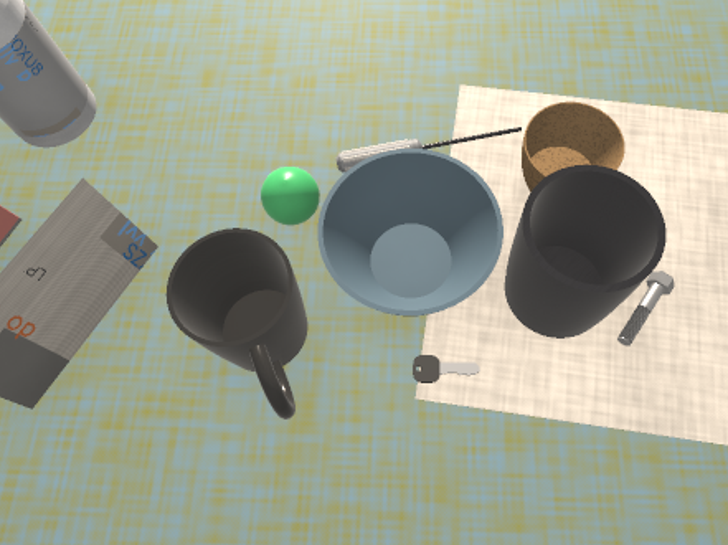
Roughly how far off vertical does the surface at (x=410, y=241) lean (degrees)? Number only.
90

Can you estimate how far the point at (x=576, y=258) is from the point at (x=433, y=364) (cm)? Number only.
13.1

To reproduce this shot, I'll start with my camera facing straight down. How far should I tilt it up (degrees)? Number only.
23

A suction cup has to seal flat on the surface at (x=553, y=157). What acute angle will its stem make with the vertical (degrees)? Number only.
0

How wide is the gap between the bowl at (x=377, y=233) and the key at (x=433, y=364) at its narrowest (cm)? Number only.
3.3

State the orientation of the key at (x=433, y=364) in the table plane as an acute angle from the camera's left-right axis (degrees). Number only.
2

